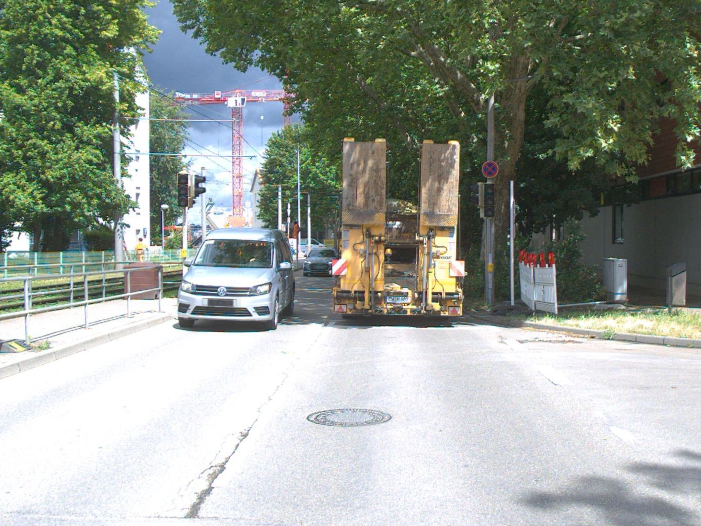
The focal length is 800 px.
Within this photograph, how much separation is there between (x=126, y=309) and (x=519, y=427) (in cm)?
1197

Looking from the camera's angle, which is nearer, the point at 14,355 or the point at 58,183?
the point at 14,355

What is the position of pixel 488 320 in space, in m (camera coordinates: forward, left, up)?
(17.07, -2.97, -1.17)

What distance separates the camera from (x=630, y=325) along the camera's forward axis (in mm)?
13995

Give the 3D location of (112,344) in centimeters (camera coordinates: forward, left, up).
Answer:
(1204, 349, -114)

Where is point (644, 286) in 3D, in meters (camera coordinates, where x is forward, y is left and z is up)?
(27.71, -10.39, -0.79)

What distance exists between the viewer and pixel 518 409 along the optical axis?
301 inches

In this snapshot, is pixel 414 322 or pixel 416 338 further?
pixel 414 322

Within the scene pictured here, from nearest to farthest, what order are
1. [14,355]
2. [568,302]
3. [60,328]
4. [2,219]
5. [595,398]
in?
1. [595,398]
2. [14,355]
3. [60,328]
4. [568,302]
5. [2,219]

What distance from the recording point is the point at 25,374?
9347 millimetres

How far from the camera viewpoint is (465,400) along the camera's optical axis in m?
8.07

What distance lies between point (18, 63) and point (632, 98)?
103ft

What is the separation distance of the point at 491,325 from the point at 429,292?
151 centimetres

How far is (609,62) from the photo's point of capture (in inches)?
566

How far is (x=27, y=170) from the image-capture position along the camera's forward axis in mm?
37253

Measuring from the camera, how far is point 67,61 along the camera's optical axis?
37.8 metres

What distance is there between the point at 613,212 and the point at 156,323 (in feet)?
77.0

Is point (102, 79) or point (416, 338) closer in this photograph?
point (416, 338)

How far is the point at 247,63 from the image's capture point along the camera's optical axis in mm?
21276

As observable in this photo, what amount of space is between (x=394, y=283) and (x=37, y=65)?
1184 inches

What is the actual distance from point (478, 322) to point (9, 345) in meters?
9.07

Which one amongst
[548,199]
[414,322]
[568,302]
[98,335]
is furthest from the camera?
[548,199]

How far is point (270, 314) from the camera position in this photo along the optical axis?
14.7 metres
